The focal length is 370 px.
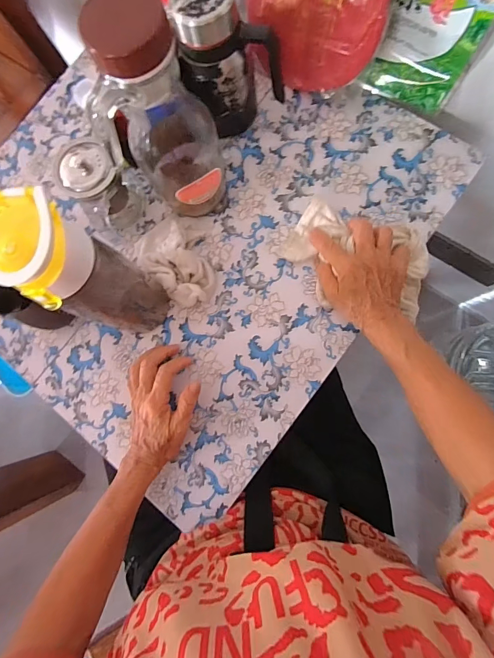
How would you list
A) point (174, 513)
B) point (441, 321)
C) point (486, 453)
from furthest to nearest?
point (441, 321) > point (174, 513) > point (486, 453)

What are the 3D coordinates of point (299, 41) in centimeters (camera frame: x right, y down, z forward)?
(6.4, -35.9, 44.1)

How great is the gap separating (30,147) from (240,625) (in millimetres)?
648

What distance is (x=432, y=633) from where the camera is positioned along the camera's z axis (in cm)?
21.8

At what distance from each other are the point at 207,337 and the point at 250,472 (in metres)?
0.170

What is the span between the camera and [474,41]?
389mm

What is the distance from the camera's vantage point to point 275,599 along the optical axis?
269mm

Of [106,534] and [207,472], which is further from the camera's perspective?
[207,472]

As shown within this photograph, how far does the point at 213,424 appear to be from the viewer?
0.457 m

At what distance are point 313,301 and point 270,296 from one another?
5.5 cm

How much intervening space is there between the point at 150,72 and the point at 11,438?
3.791 ft

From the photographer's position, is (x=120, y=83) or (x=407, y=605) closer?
(x=407, y=605)

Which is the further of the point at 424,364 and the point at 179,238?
the point at 179,238

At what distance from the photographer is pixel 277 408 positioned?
452 millimetres

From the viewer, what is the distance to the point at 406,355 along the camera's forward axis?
1.247 ft

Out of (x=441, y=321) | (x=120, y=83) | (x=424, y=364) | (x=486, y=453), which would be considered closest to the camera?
(x=120, y=83)

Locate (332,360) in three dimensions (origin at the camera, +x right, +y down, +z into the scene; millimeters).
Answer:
(102, 36, 453)

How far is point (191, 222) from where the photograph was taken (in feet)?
1.574

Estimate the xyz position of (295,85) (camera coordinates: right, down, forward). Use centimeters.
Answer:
(6.6, -33.8, 49.4)

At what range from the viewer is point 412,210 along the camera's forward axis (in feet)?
1.535

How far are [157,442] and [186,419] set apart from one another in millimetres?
39

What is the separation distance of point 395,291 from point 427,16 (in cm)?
30.3

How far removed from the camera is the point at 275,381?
457mm
